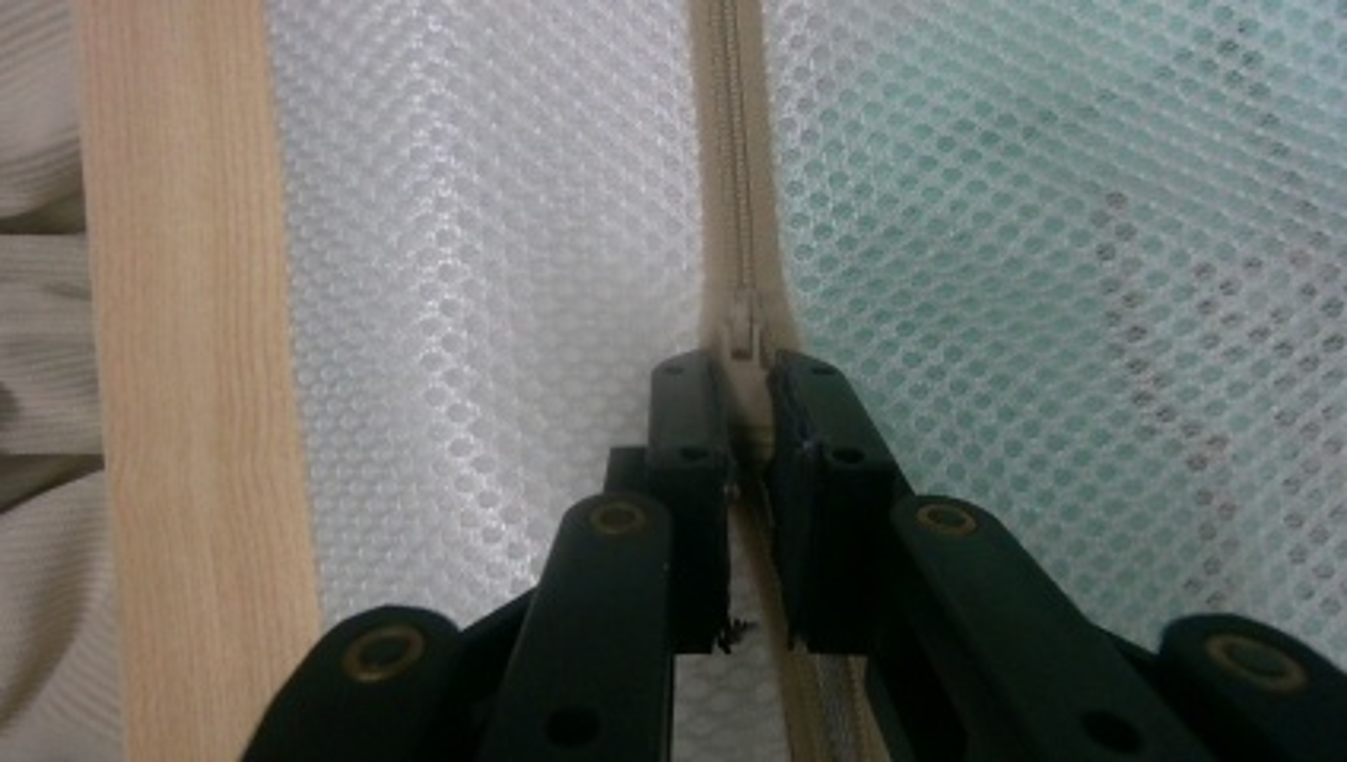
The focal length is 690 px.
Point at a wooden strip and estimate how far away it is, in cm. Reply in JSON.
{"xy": [176, 319], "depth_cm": 13.9}
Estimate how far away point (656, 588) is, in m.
0.061
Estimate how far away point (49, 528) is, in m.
0.192
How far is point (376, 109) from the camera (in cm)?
12.9
